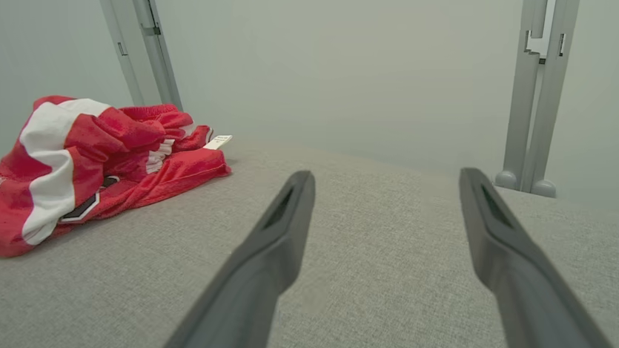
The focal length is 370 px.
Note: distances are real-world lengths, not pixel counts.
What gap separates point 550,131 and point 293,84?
576 mm

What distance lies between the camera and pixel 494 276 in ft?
0.254

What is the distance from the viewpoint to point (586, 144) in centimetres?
54.0

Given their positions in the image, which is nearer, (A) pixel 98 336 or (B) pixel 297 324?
(B) pixel 297 324

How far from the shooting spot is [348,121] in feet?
2.765

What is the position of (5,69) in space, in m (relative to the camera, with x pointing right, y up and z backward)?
(-0.676, 0.236, -0.904)

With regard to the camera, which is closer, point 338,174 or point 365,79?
point 338,174

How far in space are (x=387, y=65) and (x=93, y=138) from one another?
52.1 centimetres

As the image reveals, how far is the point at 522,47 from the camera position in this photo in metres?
0.548

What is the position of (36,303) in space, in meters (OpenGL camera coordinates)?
(-0.217, -0.104, -0.333)

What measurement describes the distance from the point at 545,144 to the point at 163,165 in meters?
0.595

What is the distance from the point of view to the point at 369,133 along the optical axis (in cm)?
82.0

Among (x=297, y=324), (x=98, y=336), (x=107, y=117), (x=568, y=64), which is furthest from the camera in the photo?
(x=568, y=64)

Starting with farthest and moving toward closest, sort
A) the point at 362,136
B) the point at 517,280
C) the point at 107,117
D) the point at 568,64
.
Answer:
1. the point at 362,136
2. the point at 568,64
3. the point at 107,117
4. the point at 517,280

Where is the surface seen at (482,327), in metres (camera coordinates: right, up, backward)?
(0.114, -0.102, -0.231)

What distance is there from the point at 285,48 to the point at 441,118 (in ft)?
1.330

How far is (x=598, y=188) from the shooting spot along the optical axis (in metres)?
0.556

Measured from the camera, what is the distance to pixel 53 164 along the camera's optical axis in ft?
1.289

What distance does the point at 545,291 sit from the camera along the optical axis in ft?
0.206

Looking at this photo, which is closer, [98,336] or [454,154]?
[98,336]

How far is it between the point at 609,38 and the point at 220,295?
0.639 metres

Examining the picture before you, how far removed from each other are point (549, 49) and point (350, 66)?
0.392 m

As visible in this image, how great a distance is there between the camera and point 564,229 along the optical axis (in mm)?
307
